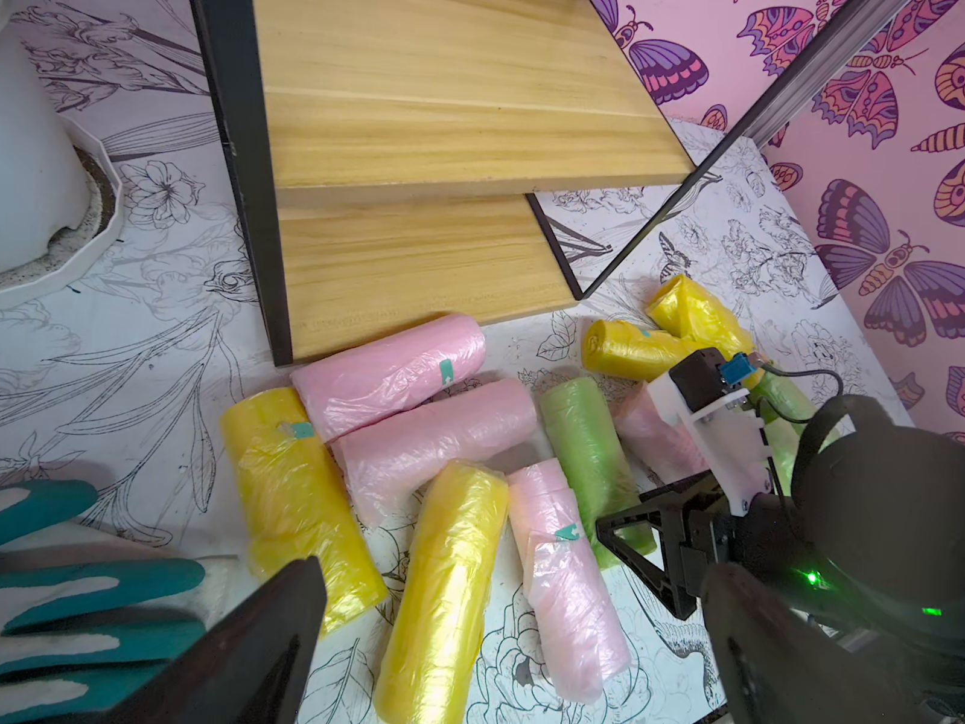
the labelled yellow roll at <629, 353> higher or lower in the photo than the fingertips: higher
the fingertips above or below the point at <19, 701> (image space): above
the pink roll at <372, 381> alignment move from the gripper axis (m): left by 0.10 and down by 0.05
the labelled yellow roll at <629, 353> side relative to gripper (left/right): right
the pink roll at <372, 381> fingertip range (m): 0.22
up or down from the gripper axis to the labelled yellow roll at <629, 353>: down
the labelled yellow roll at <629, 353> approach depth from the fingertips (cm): 28
